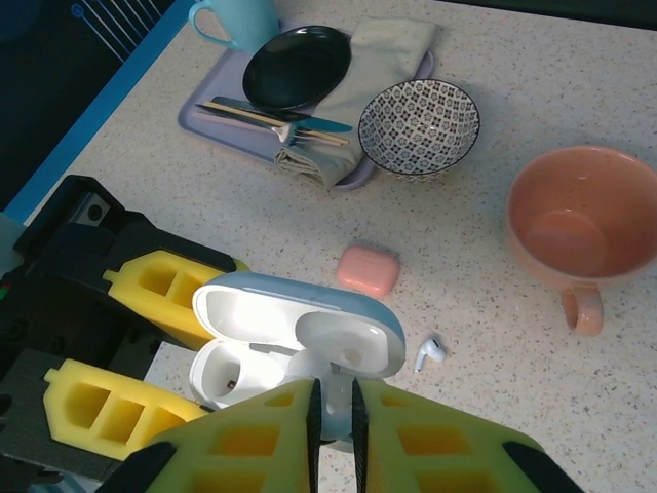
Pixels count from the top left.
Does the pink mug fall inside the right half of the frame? yes
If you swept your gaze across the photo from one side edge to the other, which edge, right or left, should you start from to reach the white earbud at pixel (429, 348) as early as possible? right
